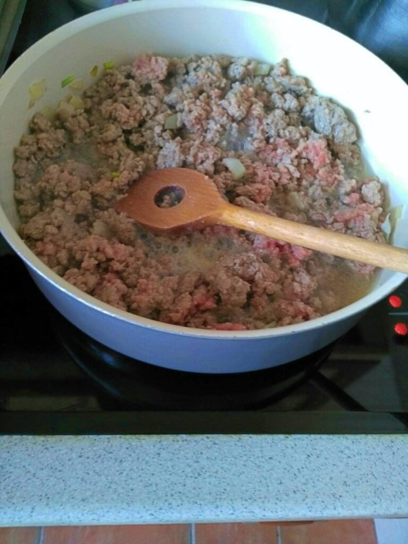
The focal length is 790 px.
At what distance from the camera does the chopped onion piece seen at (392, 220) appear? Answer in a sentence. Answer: The chopped onion piece seen at (392, 220) has a depth from the camera of 517 mm.
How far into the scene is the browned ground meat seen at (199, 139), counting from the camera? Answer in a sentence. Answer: Relative to the camera, the browned ground meat seen at (199, 139) sits at a depth of 540 mm.
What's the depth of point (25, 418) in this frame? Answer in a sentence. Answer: The camera's distance to point (25, 418) comes out to 442 mm.
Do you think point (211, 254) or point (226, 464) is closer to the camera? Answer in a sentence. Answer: Of point (211, 254) and point (226, 464), the camera is closer to point (226, 464).
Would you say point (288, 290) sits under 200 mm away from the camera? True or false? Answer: false
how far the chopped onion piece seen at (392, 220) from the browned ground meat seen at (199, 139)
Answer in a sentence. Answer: The direct distance between the chopped onion piece seen at (392, 220) and the browned ground meat seen at (199, 139) works out to 140 mm.
